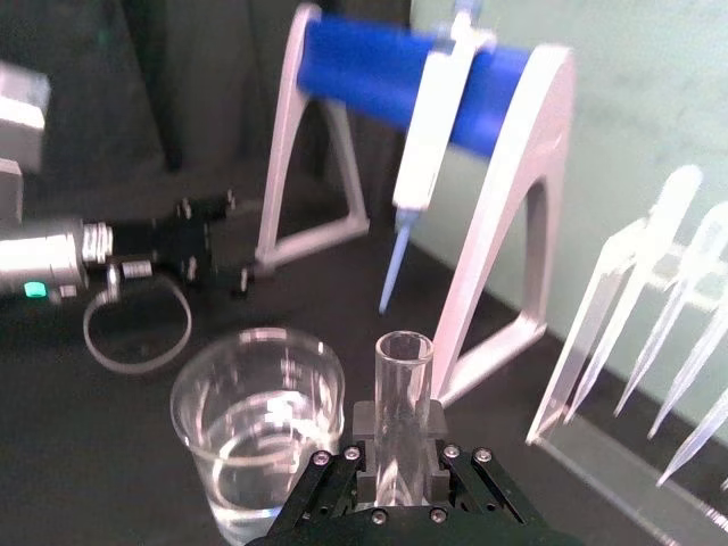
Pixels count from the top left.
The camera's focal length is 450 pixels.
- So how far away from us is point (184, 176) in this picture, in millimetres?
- 792 millimetres
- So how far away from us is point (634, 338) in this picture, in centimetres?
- 73.2 centimetres
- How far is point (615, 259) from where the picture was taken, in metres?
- 0.257 metres
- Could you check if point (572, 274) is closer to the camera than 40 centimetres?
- no
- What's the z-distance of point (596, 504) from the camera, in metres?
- 0.316 metres
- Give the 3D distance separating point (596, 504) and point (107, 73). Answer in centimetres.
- 80.1 centimetres
